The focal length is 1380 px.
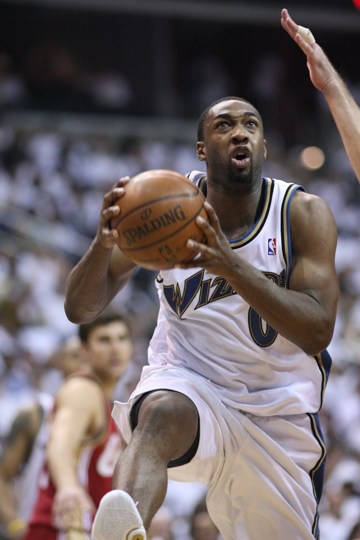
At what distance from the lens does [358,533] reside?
1227 cm

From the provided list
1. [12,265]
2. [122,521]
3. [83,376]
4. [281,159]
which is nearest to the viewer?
[122,521]

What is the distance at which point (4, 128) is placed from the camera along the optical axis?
26.2 m

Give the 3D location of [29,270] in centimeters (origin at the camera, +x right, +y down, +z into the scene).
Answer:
(-209, 0, 1903)

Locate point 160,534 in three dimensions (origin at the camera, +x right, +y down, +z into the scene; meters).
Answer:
(-0.17, 2.21, 11.50)

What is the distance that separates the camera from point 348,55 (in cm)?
3994

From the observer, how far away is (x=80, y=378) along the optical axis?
8.98 m

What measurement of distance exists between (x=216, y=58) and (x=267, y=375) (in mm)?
32347

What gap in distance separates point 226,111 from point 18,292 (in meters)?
12.2

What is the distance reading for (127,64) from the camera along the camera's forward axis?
35.4 meters

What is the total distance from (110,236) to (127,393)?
9.75 meters

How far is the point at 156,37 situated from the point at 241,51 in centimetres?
333

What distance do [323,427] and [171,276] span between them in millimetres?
10920

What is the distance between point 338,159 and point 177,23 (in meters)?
8.10

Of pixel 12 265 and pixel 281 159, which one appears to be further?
pixel 281 159

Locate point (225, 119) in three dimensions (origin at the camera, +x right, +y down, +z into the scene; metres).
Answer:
(0.21, -0.69, 6.34)

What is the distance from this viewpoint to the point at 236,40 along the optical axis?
38719 mm

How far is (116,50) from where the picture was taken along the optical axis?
116 feet

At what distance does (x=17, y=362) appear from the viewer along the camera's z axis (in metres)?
16.3

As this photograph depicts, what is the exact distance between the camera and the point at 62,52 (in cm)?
3331

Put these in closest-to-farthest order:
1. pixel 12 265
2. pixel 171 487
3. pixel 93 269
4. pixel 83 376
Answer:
pixel 93 269, pixel 83 376, pixel 171 487, pixel 12 265

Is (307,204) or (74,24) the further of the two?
(74,24)

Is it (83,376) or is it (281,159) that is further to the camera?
(281,159)
